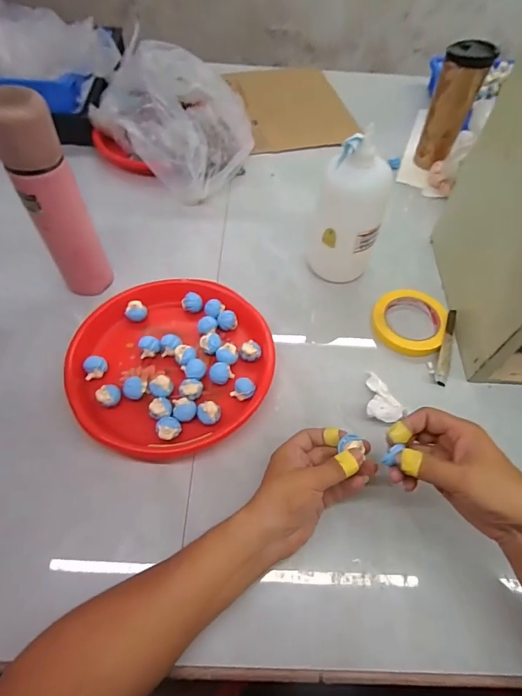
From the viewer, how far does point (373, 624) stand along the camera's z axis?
378 millimetres

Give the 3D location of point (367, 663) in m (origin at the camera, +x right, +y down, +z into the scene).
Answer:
(0.101, 0.299, 0.366)

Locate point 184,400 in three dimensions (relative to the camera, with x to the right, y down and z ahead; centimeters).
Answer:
(-9.2, 6.4, 48.3)

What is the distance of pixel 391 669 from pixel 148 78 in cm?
78.4

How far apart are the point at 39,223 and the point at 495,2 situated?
81.61 inches

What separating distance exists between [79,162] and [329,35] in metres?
1.56

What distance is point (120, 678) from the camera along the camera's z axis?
0.30 meters

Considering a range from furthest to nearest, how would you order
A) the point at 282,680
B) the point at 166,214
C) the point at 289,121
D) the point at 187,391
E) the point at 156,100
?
1. the point at 289,121
2. the point at 166,214
3. the point at 156,100
4. the point at 187,391
5. the point at 282,680

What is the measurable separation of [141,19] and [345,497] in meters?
2.12

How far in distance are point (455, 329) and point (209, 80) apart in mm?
526

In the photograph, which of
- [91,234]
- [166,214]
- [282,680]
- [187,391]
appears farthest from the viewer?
[166,214]

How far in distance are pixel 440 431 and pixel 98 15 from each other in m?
2.10

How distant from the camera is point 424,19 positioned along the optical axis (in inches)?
68.44

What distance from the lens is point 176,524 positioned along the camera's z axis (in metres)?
0.43

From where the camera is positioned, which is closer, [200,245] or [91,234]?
[91,234]

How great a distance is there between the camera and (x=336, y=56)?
5.938 ft

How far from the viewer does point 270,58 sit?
184.5 cm

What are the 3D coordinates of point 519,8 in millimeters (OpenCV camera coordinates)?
(1036, -1357, 1604)

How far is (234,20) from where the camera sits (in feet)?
5.75

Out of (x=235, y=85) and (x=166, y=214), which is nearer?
(x=166, y=214)

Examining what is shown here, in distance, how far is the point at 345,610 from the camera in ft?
1.27

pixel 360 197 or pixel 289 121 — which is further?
pixel 289 121

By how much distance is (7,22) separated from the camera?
77.3cm
